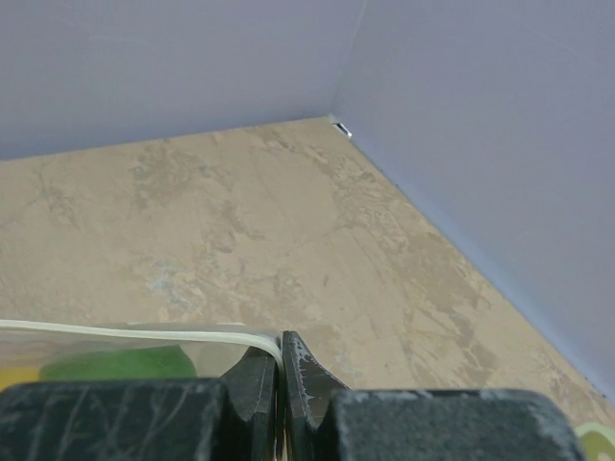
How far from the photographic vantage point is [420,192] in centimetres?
58.5

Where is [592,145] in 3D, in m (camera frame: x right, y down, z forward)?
(0.265, -0.079, 0.400)

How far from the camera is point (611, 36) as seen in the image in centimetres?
36.8

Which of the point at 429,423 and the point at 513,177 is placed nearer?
the point at 429,423

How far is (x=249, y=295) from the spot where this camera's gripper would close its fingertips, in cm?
26.7

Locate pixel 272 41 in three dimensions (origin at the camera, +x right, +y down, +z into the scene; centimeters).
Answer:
(-4.8, -25.4, 56.0)

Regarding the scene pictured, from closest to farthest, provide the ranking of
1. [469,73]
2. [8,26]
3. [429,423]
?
[429,423]
[8,26]
[469,73]

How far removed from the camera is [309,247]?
1.550ft

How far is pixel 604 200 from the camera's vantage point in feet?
1.318

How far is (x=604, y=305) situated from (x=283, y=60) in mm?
483

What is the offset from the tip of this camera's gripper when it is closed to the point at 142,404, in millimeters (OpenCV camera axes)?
(-3, -24, -114)

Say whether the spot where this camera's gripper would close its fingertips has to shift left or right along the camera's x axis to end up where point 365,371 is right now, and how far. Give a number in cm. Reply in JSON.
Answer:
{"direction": "right", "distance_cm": 6.2}

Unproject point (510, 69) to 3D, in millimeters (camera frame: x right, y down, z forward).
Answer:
(213, -169, 448)

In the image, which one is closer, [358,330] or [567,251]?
[358,330]

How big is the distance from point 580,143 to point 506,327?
0.655ft

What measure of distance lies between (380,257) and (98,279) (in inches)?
11.80

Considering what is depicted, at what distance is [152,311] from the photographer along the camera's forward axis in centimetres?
36.8

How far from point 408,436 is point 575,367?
1.687 feet

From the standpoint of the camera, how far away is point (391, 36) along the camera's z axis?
1.867ft

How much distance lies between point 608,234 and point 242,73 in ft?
1.522

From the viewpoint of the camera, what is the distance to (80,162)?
477mm

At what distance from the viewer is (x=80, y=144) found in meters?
0.509

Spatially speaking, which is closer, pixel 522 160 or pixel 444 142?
pixel 522 160

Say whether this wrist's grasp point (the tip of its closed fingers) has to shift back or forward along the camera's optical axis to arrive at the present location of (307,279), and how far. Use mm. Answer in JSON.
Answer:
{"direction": "forward", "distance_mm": 293}

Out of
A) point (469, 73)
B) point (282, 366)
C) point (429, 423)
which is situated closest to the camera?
point (429, 423)

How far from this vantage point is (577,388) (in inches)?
16.73

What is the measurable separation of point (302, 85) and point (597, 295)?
0.464 metres
